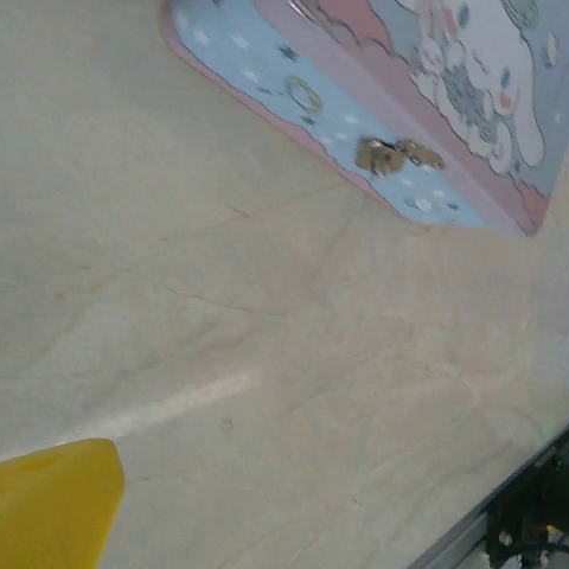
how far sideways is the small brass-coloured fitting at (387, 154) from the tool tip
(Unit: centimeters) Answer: My estimate is 1.4 cm right.
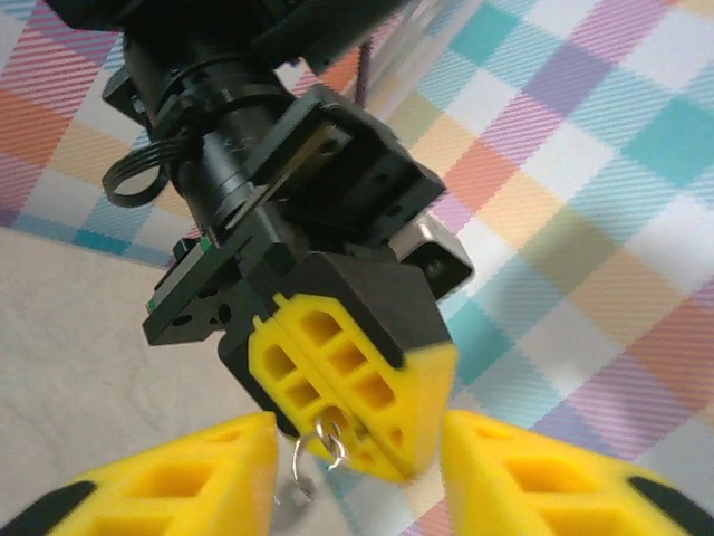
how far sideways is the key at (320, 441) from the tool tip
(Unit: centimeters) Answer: My estimate is 1.1 cm left.
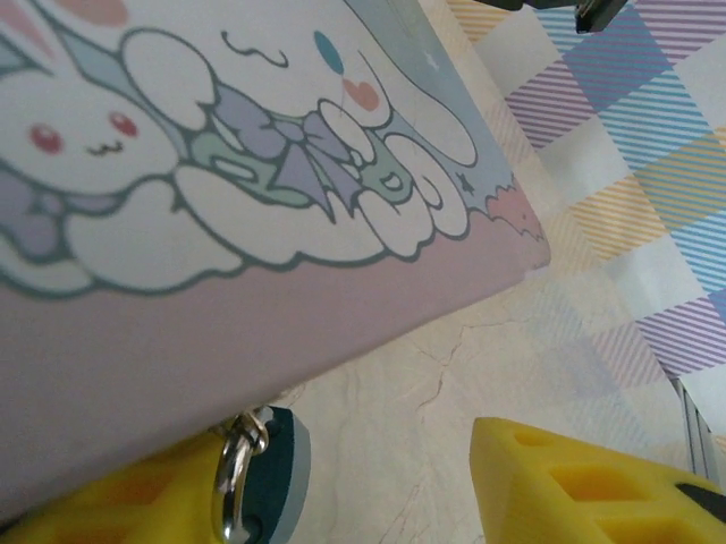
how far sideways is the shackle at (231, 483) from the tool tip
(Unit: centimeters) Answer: My estimate is 2.4 cm left.
